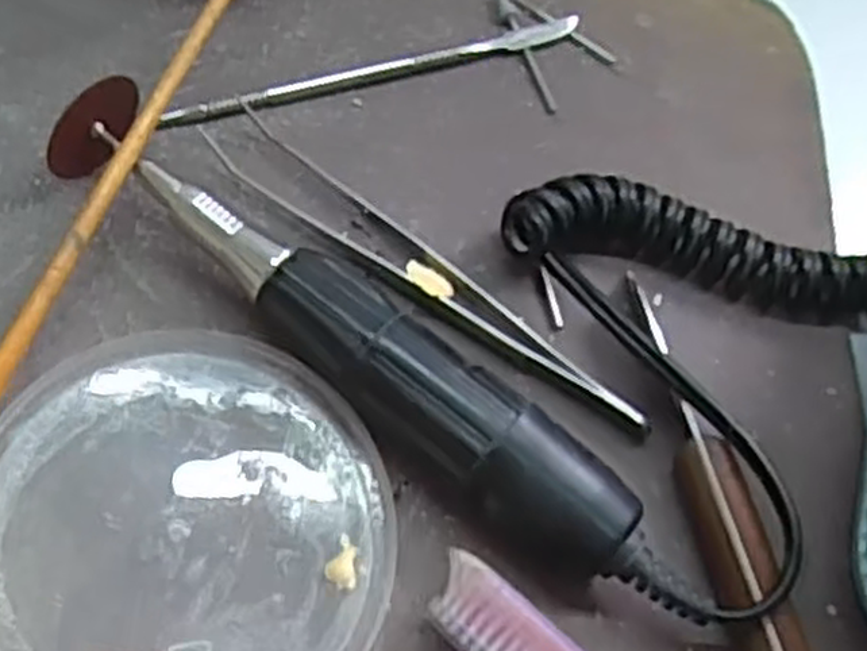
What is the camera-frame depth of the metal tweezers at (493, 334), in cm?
27.7
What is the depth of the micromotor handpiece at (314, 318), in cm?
25.8
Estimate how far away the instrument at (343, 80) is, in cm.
30.7
